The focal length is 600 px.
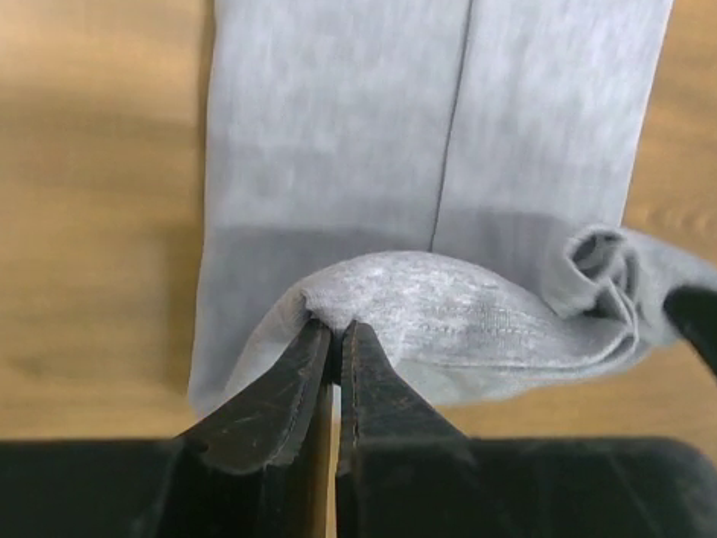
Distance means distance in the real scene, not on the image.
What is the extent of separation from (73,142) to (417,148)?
122 millimetres

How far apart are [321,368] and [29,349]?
0.134 m

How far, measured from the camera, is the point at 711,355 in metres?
0.206

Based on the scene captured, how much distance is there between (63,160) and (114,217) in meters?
0.023

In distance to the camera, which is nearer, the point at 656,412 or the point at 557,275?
the point at 557,275

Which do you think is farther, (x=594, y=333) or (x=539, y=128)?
(x=539, y=128)

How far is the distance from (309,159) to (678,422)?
31.0 centimetres

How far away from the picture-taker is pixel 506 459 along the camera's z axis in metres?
0.033

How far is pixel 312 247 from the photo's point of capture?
223 mm

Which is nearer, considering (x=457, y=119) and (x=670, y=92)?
(x=457, y=119)

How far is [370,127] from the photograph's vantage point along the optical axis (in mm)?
223

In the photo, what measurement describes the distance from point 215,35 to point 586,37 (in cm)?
15.8

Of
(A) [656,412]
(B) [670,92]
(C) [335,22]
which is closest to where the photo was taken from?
(C) [335,22]

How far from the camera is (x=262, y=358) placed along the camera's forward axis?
0.175 m

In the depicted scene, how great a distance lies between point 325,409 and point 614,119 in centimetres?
22.1

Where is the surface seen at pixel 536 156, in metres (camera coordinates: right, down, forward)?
(0.077, -0.049, 0.257)

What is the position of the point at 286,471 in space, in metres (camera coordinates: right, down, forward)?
(-0.008, 0.022, 0.066)

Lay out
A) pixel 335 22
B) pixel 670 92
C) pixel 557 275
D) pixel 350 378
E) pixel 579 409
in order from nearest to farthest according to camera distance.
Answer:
pixel 350 378
pixel 557 275
pixel 335 22
pixel 670 92
pixel 579 409

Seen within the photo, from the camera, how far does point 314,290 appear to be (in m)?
0.148

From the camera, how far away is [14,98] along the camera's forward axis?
0.573ft

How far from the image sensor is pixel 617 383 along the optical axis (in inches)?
13.37

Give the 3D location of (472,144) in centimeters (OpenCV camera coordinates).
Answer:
(4.7, -5.1, 24.2)

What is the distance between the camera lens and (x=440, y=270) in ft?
0.537
